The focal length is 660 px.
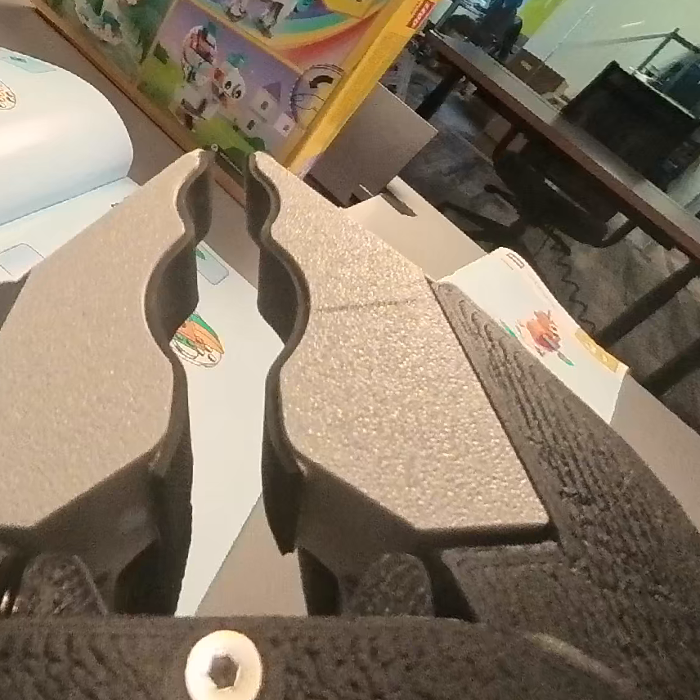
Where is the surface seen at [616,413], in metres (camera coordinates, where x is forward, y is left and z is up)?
(0.473, -0.162, -0.033)

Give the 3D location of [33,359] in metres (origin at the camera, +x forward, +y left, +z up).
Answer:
(0.079, 0.040, -0.001)

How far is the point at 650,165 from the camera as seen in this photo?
2.962 metres

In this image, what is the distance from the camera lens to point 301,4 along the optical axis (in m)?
0.291

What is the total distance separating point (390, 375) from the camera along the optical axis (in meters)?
0.085

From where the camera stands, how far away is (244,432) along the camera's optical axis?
23.0cm

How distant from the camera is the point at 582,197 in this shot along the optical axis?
2.722 meters

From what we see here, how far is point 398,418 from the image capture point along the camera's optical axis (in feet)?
0.265

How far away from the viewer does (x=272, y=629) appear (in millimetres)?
58

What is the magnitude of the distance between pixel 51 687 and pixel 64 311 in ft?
0.158

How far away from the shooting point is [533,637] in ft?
0.214

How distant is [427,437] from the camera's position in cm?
7.9

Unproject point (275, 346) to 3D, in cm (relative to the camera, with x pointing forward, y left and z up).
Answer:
(27.4, 3.2, 0.3)
